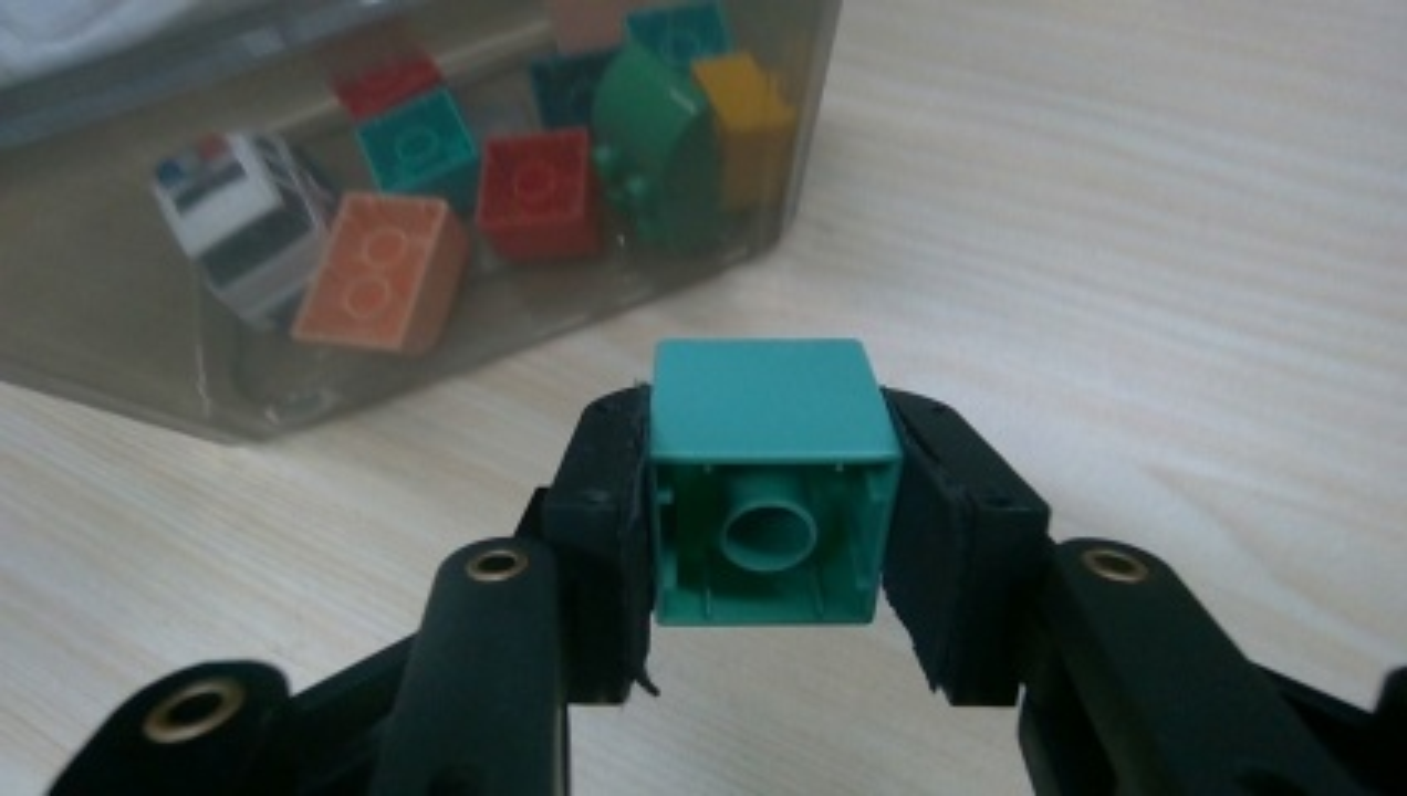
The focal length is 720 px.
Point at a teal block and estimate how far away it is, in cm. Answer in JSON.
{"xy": [768, 482], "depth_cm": 9.5}
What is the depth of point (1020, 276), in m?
0.21
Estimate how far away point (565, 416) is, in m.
0.21
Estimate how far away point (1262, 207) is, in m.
0.21
